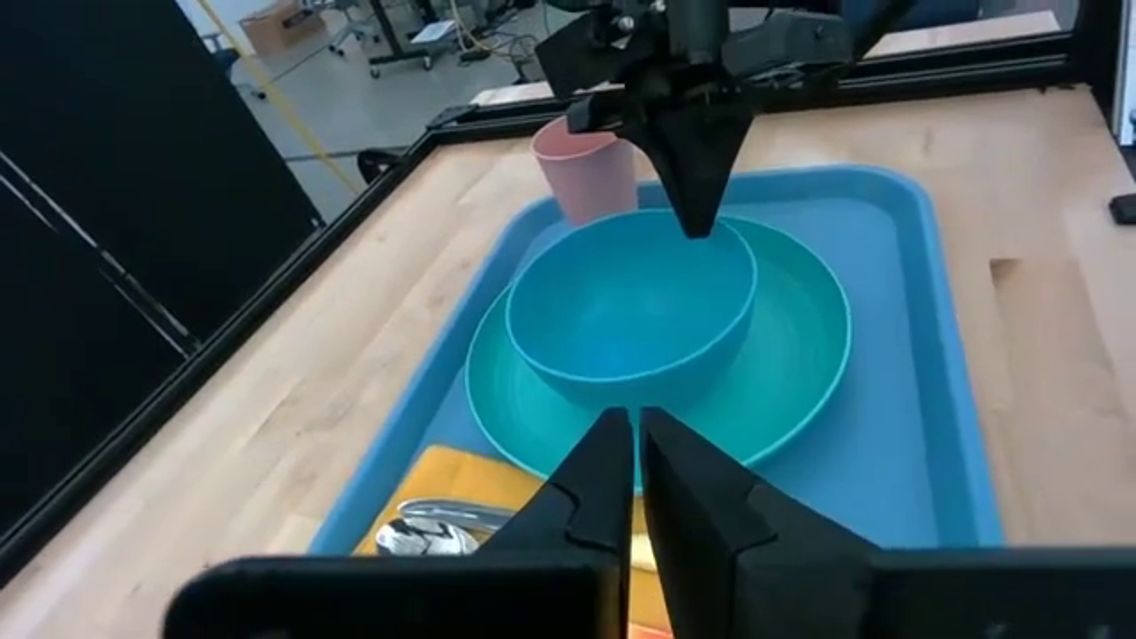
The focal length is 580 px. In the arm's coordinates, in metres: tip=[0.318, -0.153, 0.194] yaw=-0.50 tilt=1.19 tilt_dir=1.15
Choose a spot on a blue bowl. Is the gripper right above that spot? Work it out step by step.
Blue bowl: at (629, 304)
Spot straight below the gripper: below the image
Error right in the image ≈ -0.007 m
Error up in the image ≈ 0.240 m
Image right, in the arm's axes = (cos(yaw), sin(yaw)) = (cos(-0.50), sin(-0.50)) = (0.878, -0.479)
Image up, in the arm's axes = (-sin(yaw), cos(yaw)) = (0.479, 0.878)
Move = error right × image right + error up × image up = -0.007 × (0.878, -0.479) + 0.240 × (0.479, 0.878) = (0.109, 0.214) m
New position = tip + move = (0.318, -0.153) + (0.109, 0.214) = (0.427, 0.061) m
Distance to move = √(0.109² + 0.214²) = 0.240 m
Lined up (within 0.02 m)? 0.240 ≥ 0.02, so no
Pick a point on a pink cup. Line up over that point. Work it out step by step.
Pink cup: at (586, 160)
Spot straight below the gripper: below the image
Error right in the image ≈ -0.024 m
Error up in the image ≈ 0.339 m
Image right, in the arm's axes = (cos(yaw), sin(yaw)) = (cos(-0.50), sin(-0.50)) = (0.878, -0.479)
Image up, in the arm's axes = (-sin(yaw), cos(yaw)) = (0.479, 0.878)
Move = error right × image right + error up × image up = -0.024 × (0.878, -0.479) + 0.339 × (0.479, 0.878) = (0.141, 0.309) m
New position = tip + move = (0.318, -0.153) + (0.141, 0.309) = (0.459, 0.156) m
Distance to move = √(0.141² + 0.309²) = 0.340 m
Lined up before the move (within 0.02 m)? 0.340 ≥ 0.02, so no
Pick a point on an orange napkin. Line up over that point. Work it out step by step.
Orange napkin: at (451, 473)
Spot straight below the gripper: below the image
Error right in the image ≈ -0.134 m
Error up in the image ≈ 0.142 m
Image right, in the arm's axes = (cos(yaw), sin(yaw)) = (cos(-0.50), sin(-0.50)) = (0.878, -0.479)
Image up, in the arm's axes = (-sin(yaw), cos(yaw)) = (0.479, 0.878)
Move = error right × image right + error up × image up = -0.134 × (0.878, -0.479) + 0.142 × (0.479, 0.878) = (-0.050, 0.189) m
New position = tip + move = (0.318, -0.153) + (-0.050, 0.189) = (0.268, 0.036) m
Distance to move = √((-0.050)² + 0.189²) = 0.196 m
Lined up before the move (within 0.02 m)? 0.196 ≥ 0.02, so no
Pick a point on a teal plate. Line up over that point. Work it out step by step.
Teal plate: at (771, 393)
Spot straight below the gripper: below the image
Error right in the image ≈ 0.072 m
Error up in the image ≈ 0.166 m
Image right, in the arm's axes = (cos(yaw), sin(yaw)) = (cos(-0.50), sin(-0.50)) = (0.878, -0.479)
Image up, in the arm's axes = (-sin(yaw), cos(yaw)) = (0.479, 0.878)
Move = error right × image right + error up × image up = 0.072 × (0.878, -0.479) + 0.166 × (0.479, 0.878) = (0.143, 0.111) m
New position = tip + move = (0.318, -0.153) + (0.143, 0.111) = (0.461, -0.042) m
Distance to move = √(0.143² + 0.111²) = 0.181 m
Lined up before the move (within 0.02 m)? 0.181 ≥ 0.02, so no
